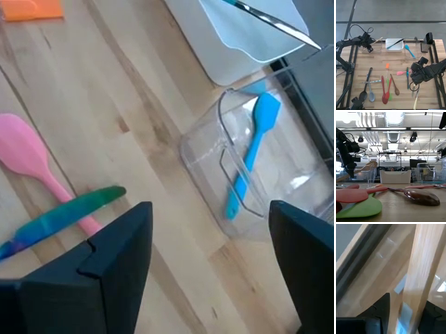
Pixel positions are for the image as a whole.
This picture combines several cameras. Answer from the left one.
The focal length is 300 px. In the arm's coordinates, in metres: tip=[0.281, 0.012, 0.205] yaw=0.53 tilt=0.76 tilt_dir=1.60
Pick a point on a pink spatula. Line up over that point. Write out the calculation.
Pink spatula: pixel (24, 157)
Where the gripper would land: (107, 241)
Error right in the image: about -0.083 m
Error up in the image: about 0.073 m
Image right, in the arm's axes = (cos(yaw), sin(yaw)) = (cos(0.53), sin(0.53)) = (0.863, 0.506)
Image up, in the arm's axes = (-sin(yaw), cos(yaw)) = (-0.506, 0.863)
Move = error right * image right + error up * image up = -0.083 * (0.863, 0.506) + 0.073 * (-0.506, 0.863) = (-0.109, 0.021) m
Goal = tip + move = (0.281, 0.012) + (-0.109, 0.021) = (0.172, 0.033) m
Length of the move = sqrt((-0.109)^2 + 0.021^2) = 0.111 m
Lined up before the move (within 0.02 m)? 0.111 >= 0.02, so no
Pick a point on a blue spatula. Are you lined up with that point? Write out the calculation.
Blue spatula: pixel (254, 148)
Where the gripper would land: (107, 241)
Error right in the image: about 0.189 m
Error up in the image: about 0.126 m
Image right, in the arm's axes = (cos(yaw), sin(yaw)) = (cos(0.53), sin(0.53)) = (0.863, 0.506)
Image up, in the arm's axes = (-sin(yaw), cos(yaw)) = (-0.506, 0.863)
Move = error right * image right + error up * image up = 0.189 * (0.863, 0.506) + 0.126 * (-0.506, 0.863) = (0.099, 0.204) m
Goal = tip + move = (0.281, 0.012) + (0.099, 0.204) = (0.380, 0.216) m
Length of the move = sqrt(0.099^2 + 0.204^2) = 0.227 m
Lined up (within 0.02 m)? 0.227 >= 0.02, so no
